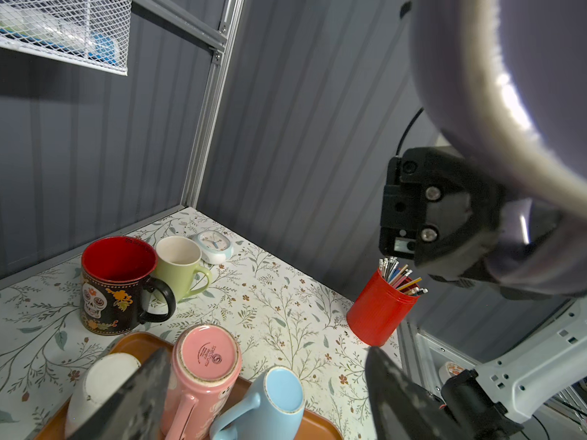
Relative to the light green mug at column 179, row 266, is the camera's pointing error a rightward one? yes
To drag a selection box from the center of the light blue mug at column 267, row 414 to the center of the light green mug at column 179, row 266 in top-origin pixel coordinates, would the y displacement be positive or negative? negative
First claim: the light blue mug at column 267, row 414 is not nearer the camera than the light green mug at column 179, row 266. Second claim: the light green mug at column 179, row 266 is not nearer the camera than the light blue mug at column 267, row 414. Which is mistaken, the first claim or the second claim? the first claim
